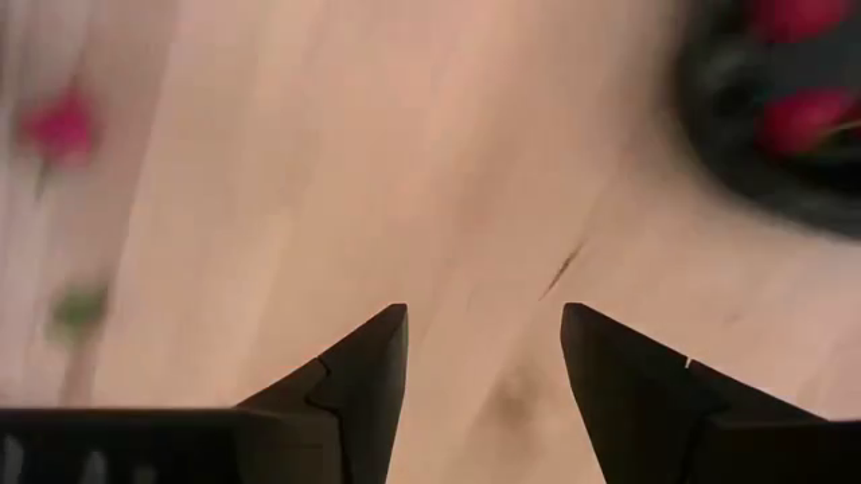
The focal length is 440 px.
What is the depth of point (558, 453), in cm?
27.0
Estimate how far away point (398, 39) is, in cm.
22.6
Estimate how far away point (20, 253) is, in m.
0.275
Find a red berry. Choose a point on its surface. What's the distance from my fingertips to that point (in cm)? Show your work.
Where the fingertips would meet: pixel (474, 322), depth ≈ 11.0 cm
Red berry: pixel (799, 116), depth ≈ 19.8 cm
Ahead = object depth − fingertip depth = 19.8 − 11.0 = 8.8 cm
Right of the fingertips ≈ 15.8 cm
Down from the fingertips ≈ -7.9 cm
Straight-line distance = √(ahead² + right² + down²) = √(8.8² + 15.8² + (-7.9)²) = 19.7 cm
